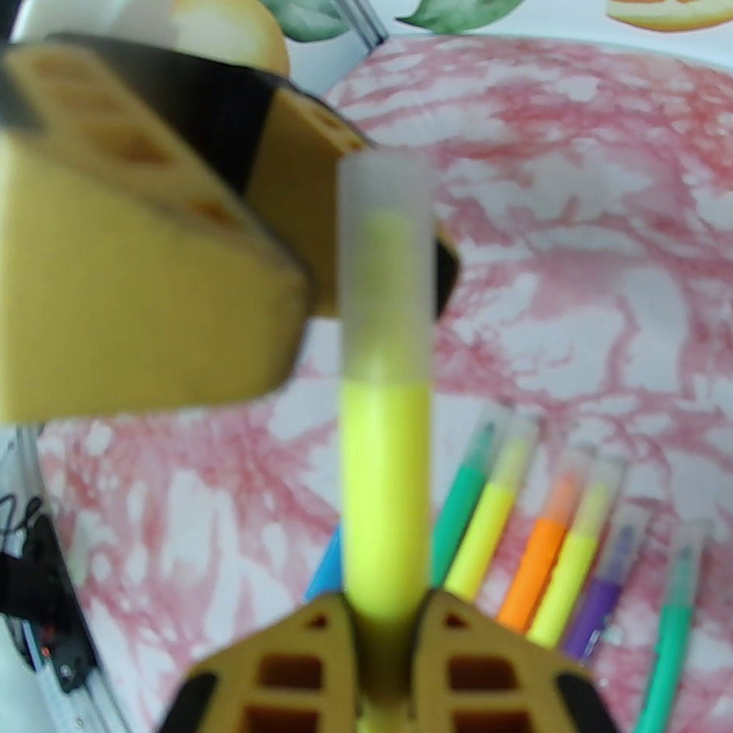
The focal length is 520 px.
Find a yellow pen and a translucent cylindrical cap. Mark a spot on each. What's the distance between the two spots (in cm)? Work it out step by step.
Yellow pen: pixel (488, 521), depth ≈ 23.0 cm
Translucent cylindrical cap: pixel (386, 247), depth ≈ 7.3 cm
Offset across the image ≈ 9.8 cm
Depth offset = 23.0 - 7.3 = 15.7 cm
Total distance = √(offset across the image² + depth offset²) = √(9.8² + 15.7²) = 18.5 cm
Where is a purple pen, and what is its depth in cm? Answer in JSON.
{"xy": [628, 523], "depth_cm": 20.5}
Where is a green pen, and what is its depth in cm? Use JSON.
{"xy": [690, 537], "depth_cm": 18.5}
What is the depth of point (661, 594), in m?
0.186
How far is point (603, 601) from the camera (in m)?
0.186
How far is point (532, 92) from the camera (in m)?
0.389
